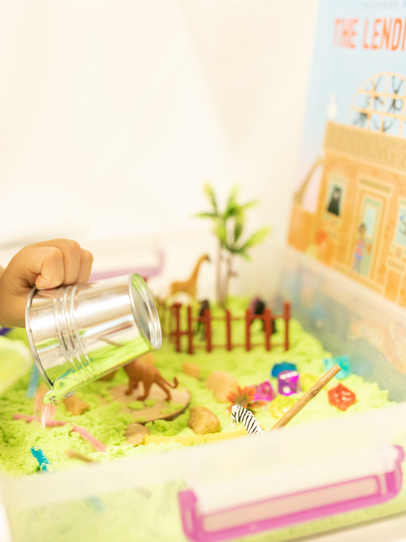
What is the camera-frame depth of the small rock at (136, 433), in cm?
54.7
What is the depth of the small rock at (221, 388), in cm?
64.6
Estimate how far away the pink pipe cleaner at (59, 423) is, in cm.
54.9
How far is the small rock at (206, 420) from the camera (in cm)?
56.6
